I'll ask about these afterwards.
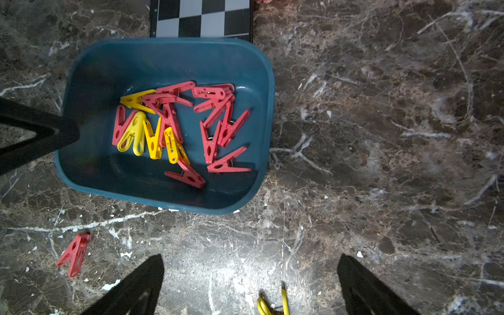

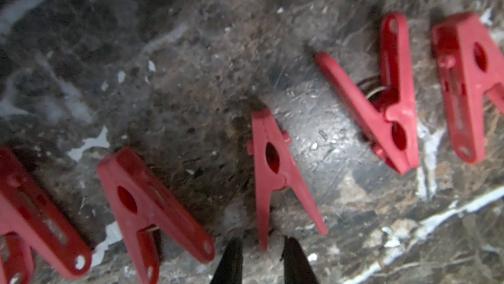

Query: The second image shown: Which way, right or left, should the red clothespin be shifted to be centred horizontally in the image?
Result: Left.
